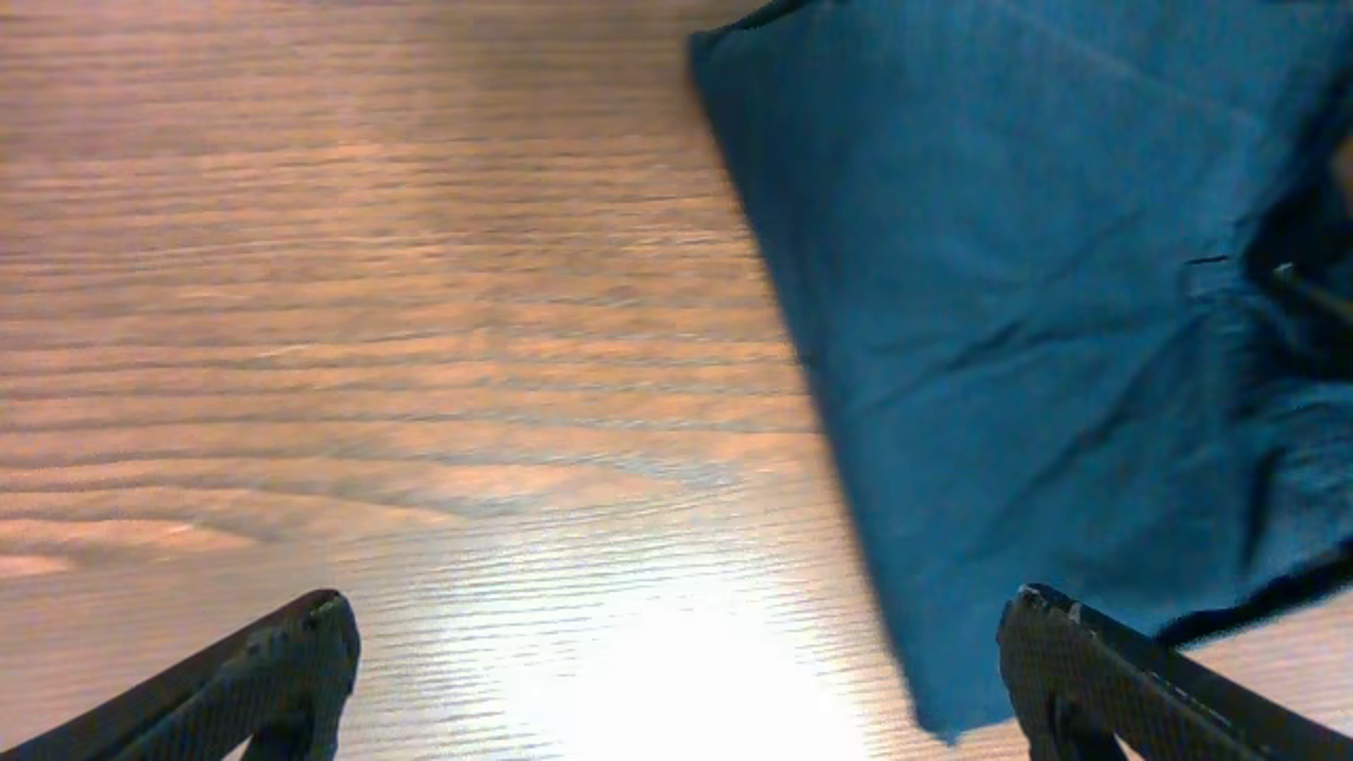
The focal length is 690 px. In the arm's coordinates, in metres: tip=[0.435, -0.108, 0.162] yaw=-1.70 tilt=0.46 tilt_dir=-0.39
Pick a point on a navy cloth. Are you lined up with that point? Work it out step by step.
Navy cloth: pixel (1017, 165)
Going straight down, the gripper lands at: (621, 465)
Error right in the picture ≈ 0.158 m
Error up in the picture ≈ 0.121 m
Picture right, in the arm's axes = (cos(yaw), sin(yaw)) = (cos(-1.70), sin(-1.70)) = (-0.129, -0.992)
Picture up, in the arm's axes = (-sin(yaw), cos(yaw)) = (0.992, -0.129)
Move = error right * picture right + error up * picture up = 0.158 * (-0.129, -0.992) + 0.121 * (0.992, -0.129) = (0.100, -0.172) m
New position = tip + move = (0.435, -0.108) + (0.100, -0.172) = (0.535, -0.280) m
Distance to move = sqrt(0.100^2 + (-0.172)^2) = 0.199 m
Lined up (within 0.02 m)? 0.199 >= 0.02, so no
